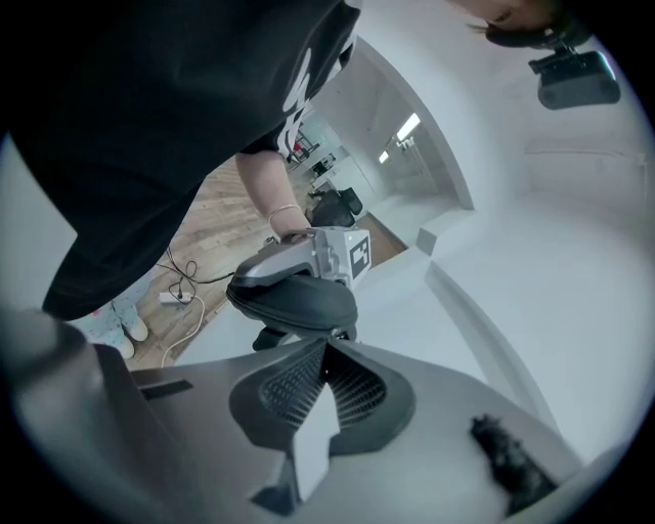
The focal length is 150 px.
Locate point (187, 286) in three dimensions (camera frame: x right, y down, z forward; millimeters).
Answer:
(-934, 166, 797)

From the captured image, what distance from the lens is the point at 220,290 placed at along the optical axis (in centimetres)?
99.3

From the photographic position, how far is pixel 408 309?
1169 millimetres

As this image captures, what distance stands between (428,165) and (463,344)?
123.08 inches

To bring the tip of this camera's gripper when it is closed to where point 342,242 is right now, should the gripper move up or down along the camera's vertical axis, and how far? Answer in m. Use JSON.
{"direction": "up", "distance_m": 0.076}

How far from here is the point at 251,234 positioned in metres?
1.604

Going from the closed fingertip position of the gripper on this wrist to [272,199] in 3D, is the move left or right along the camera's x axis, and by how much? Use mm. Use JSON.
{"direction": "left", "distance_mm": 94}

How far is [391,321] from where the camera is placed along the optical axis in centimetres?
118.5

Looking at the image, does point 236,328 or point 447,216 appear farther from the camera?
point 447,216

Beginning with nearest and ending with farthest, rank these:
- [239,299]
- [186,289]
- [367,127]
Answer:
[239,299], [186,289], [367,127]

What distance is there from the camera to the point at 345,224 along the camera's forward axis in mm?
1656

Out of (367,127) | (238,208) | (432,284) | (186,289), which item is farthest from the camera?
(367,127)

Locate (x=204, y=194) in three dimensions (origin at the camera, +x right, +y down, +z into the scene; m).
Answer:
(-1.296, -0.684, 1.262)

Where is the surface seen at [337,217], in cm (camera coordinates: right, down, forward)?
(8.3, -46.4, 160.3)

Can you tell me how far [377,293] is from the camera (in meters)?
1.437

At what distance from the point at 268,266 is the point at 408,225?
257.3 centimetres

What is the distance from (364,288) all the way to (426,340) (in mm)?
735

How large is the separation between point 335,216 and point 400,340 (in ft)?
4.252

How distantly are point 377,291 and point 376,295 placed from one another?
0.046 metres

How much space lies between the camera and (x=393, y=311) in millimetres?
1257

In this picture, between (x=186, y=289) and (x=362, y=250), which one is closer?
(x=362, y=250)

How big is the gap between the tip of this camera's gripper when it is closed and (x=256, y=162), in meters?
0.299

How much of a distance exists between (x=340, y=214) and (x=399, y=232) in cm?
116.5

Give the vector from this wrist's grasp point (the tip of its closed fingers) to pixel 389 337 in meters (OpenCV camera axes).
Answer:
(0.472, 0.539, 0.971)

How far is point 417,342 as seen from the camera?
0.902 m

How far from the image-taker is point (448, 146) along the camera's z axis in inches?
36.31

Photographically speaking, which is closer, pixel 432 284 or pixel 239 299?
pixel 239 299
